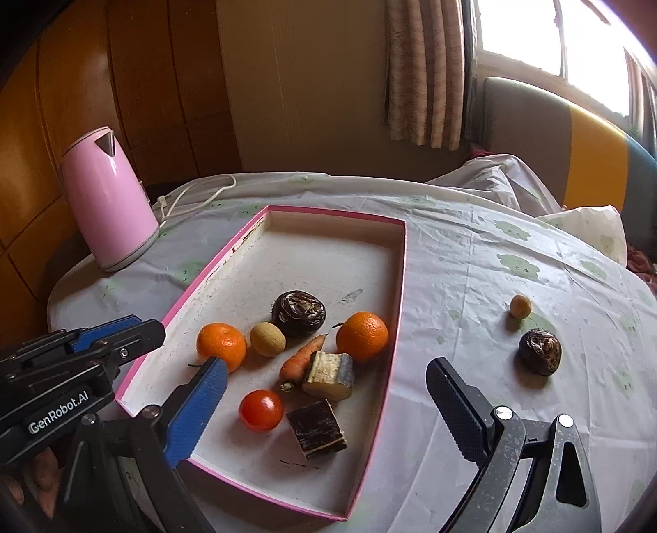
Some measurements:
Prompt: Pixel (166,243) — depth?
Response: 35.3 cm.

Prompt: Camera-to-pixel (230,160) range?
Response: 146.7 cm.

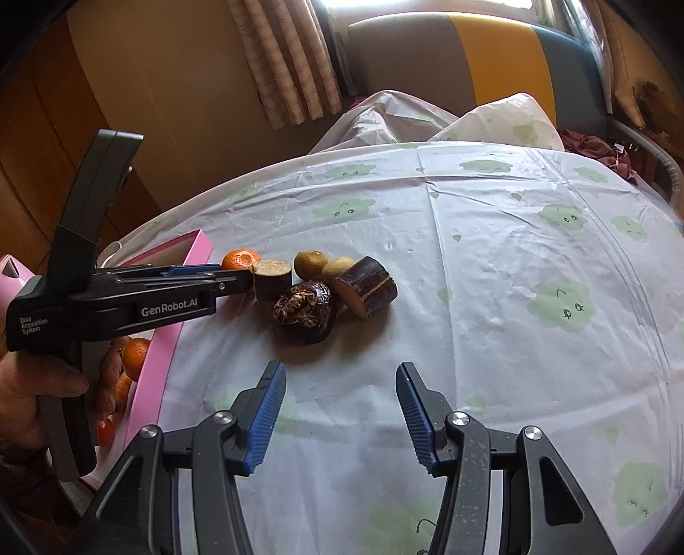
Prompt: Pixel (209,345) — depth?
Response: 19.7 cm.

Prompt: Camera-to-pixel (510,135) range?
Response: 35.6 cm.

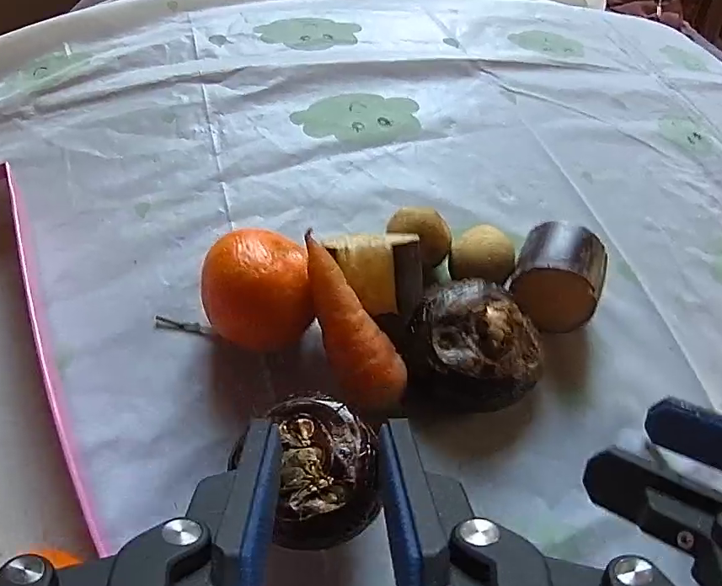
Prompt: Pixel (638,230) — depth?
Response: 23.5 cm.

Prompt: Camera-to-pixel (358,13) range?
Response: 32.3 cm.

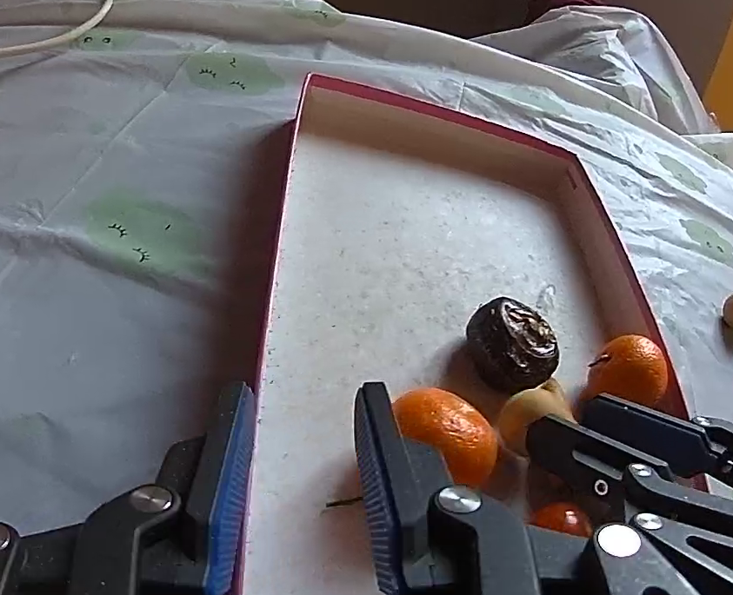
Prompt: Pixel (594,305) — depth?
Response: 28.0 cm.

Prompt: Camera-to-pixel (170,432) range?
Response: 16.9 cm.

